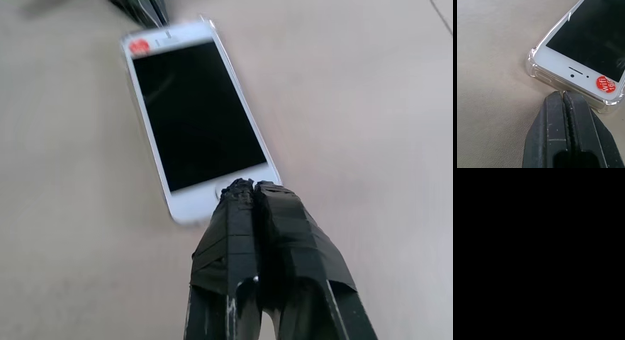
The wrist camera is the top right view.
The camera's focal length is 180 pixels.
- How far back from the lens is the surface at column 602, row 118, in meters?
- roughly 0.099 meters
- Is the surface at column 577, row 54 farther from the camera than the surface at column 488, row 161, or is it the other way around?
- the surface at column 577, row 54
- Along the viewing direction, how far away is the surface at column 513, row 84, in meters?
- roughly 0.103 meters
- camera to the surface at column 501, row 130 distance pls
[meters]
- roughly 0.087 meters
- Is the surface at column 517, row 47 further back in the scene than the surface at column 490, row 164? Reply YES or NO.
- YES
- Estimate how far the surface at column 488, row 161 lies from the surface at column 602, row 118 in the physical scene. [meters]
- roughly 0.063 meters
